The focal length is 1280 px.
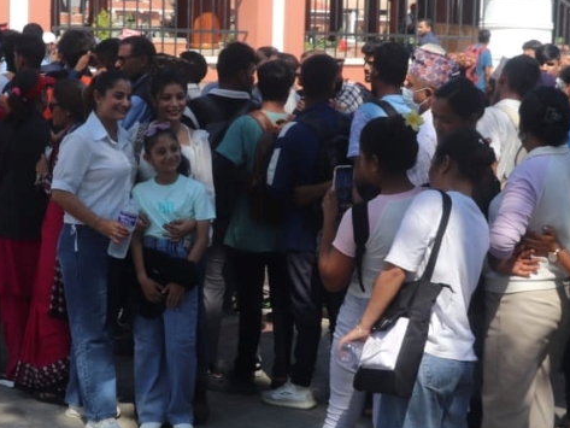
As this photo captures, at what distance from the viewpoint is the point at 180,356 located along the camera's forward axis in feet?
19.7

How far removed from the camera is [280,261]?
264 inches

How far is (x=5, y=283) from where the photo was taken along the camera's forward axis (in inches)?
256

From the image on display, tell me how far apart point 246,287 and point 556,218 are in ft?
7.34

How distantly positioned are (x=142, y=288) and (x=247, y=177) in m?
0.92

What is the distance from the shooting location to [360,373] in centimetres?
444

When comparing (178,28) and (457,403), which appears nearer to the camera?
(457,403)

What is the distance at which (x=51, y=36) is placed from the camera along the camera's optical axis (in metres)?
18.4

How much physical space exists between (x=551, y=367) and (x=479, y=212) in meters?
0.90

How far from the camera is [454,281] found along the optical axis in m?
4.45

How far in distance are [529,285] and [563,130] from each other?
610 millimetres

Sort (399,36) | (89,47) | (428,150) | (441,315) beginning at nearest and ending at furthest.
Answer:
(441,315) → (428,150) → (89,47) → (399,36)

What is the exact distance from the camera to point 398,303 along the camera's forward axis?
4.42 meters

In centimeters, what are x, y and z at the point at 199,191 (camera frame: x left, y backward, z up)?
(40, -590, 11)

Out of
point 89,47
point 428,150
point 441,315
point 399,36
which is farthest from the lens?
point 399,36

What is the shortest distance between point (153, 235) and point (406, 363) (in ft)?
5.96

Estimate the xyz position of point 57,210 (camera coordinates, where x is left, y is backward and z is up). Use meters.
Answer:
(1.09, -6.09, 0.02)

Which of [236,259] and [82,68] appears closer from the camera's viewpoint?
[236,259]

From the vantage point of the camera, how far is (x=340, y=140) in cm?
639

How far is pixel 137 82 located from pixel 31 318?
1584mm

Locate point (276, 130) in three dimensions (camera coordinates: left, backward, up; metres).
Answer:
(0.04, -6.49, 0.42)

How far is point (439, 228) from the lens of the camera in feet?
14.4

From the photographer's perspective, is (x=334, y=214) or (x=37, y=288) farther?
(x=37, y=288)
